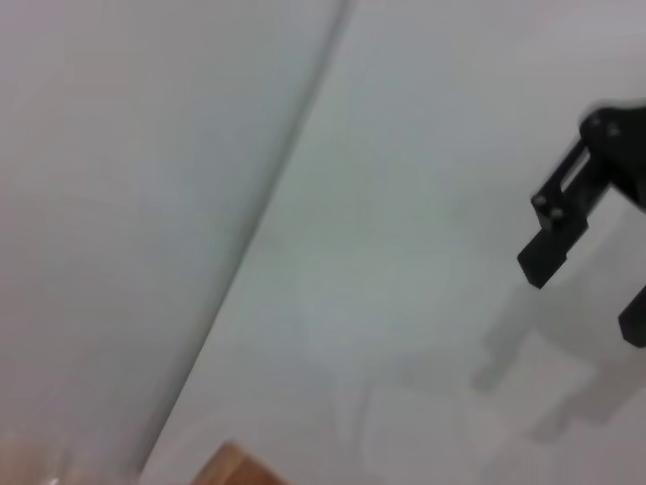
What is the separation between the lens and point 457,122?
0.516 m

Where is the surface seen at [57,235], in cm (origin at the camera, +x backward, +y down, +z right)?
(-39.1, -0.6, -16.4)

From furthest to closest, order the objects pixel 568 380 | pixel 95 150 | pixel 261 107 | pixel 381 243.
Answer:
pixel 261 107 > pixel 381 243 > pixel 95 150 > pixel 568 380

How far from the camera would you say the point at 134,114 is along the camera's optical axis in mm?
435

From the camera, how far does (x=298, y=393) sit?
432mm

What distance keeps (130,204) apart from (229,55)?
162mm

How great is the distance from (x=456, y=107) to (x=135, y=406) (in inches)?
13.81

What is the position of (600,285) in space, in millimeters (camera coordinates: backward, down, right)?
(-386, 25, 176)

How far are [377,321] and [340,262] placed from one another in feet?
0.216

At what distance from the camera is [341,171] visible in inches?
21.32

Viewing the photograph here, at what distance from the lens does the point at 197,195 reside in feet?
1.608

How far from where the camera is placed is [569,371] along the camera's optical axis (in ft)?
1.195

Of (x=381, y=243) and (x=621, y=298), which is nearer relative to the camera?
(x=621, y=298)

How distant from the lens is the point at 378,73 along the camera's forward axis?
23.52 inches

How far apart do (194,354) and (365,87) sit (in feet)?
0.974

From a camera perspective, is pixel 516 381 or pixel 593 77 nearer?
pixel 516 381

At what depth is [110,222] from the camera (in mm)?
423

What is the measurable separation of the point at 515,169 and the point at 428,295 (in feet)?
0.393

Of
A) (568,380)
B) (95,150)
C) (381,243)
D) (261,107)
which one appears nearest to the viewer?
(568,380)

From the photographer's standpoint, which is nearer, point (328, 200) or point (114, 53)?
point (114, 53)

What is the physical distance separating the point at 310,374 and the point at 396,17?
1.278 feet

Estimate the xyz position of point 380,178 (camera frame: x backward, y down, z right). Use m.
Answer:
(-0.517, -0.056, 0.054)

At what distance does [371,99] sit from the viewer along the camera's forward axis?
0.580 m
